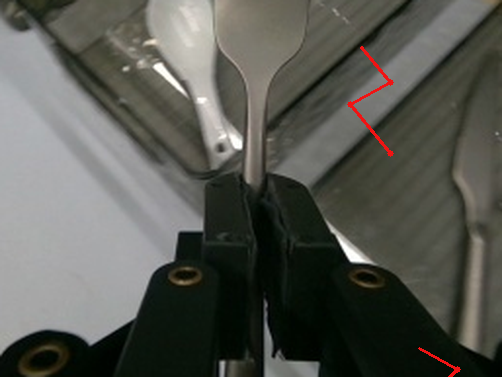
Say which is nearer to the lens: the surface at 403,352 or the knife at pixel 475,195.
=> the surface at 403,352
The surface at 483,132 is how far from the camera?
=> 26.7 cm
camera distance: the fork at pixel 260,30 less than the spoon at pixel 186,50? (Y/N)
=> Y
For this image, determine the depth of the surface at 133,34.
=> 28.1 cm
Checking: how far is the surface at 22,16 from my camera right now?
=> 28.0 cm
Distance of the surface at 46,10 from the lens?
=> 28.3 cm
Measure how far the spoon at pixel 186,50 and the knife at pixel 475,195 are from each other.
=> 19.0 cm
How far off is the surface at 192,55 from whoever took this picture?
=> 25.9 cm
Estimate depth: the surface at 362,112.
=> 26.9 cm
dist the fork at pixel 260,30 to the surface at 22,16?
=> 25.2 cm
